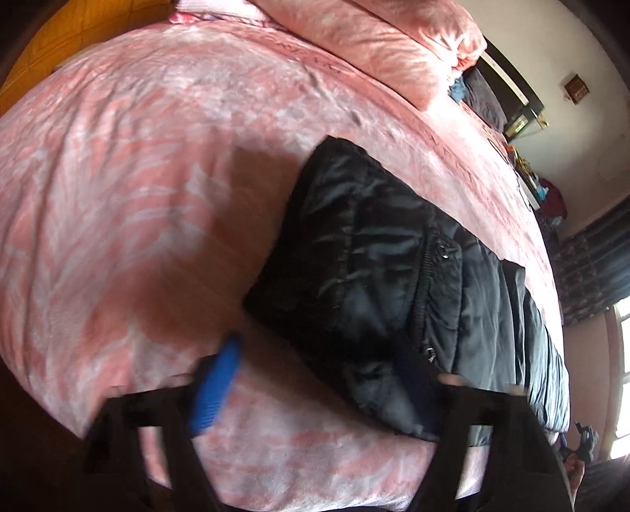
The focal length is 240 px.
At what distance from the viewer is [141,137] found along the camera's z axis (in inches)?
5.93

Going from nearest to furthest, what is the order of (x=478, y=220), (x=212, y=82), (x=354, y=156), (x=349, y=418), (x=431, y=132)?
(x=349, y=418) < (x=354, y=156) < (x=212, y=82) < (x=478, y=220) < (x=431, y=132)

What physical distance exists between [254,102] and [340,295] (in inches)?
9.69

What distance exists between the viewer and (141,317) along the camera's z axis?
114 millimetres

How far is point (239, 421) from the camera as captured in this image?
0.113 meters

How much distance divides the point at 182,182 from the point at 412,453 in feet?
0.903

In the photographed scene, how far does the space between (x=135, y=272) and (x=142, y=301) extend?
0.020 meters

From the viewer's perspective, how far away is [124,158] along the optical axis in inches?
5.46

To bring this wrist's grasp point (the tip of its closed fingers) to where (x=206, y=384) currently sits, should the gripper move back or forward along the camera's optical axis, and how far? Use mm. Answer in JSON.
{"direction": "back", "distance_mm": 57}

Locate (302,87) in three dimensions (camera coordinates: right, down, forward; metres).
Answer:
(-0.017, -0.267, 0.285)

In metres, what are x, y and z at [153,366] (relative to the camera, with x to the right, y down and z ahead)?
(-0.092, 0.056, 0.107)

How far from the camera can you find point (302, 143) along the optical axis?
8.85 inches

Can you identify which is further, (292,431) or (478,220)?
(478,220)

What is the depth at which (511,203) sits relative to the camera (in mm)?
562

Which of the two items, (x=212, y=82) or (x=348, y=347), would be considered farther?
(x=212, y=82)

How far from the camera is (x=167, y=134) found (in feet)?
0.534

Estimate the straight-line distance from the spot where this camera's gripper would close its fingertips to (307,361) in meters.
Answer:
0.024

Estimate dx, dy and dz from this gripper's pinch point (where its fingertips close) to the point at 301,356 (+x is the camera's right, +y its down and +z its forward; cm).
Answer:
(-0.8, 2.0, 1.1)

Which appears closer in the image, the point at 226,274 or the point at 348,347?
the point at 348,347

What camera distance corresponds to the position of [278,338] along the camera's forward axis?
14.5cm

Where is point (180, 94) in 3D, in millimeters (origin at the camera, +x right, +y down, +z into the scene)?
(-149, -193, 186)

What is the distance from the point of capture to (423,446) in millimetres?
143

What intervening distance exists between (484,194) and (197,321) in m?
0.579

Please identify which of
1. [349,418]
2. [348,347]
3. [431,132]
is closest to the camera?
[348,347]

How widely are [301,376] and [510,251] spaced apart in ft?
1.633

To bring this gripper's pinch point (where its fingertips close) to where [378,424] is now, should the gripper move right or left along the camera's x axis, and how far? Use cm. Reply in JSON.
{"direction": "right", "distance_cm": 4.5}

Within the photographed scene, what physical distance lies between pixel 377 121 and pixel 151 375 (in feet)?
1.349
